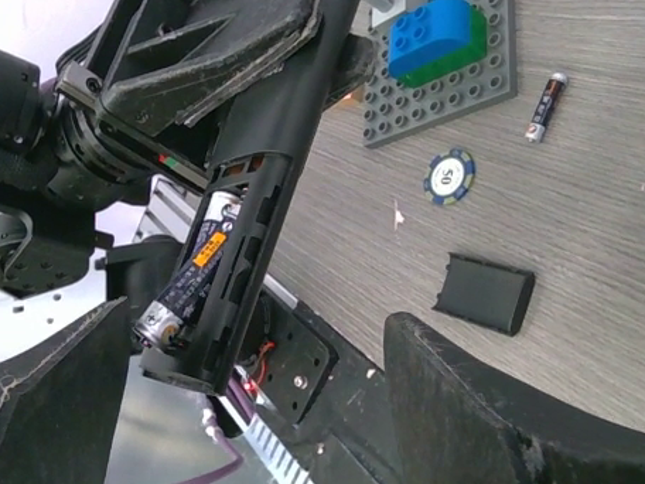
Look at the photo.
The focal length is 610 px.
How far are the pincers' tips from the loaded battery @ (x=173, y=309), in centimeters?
roughly 2.2 centimeters
